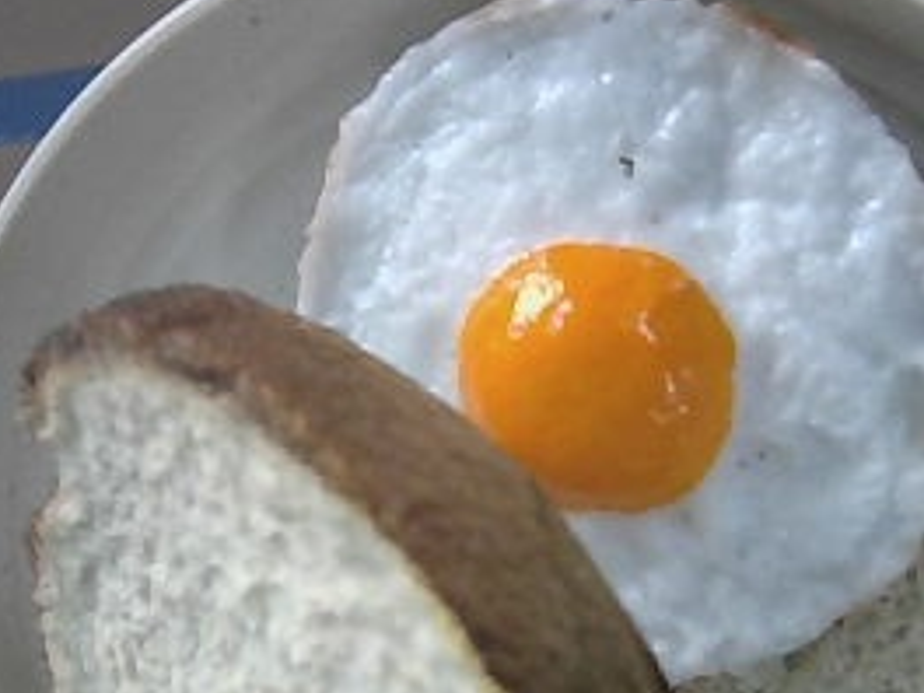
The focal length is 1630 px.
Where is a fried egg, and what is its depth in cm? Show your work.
Pixel: (649, 316)
Edges: (420, 42), (918, 540)
Size in the image = √((918 - 420)² + (540 - 42)²) = 704 px
Physical size ≈ 9.0 cm
Distance from the camera = focal length · physical size / size in the image = 1630 · 9.0 / 704 = 20.8 cm
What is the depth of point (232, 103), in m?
0.225
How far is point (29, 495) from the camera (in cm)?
25.7
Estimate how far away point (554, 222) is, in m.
0.206
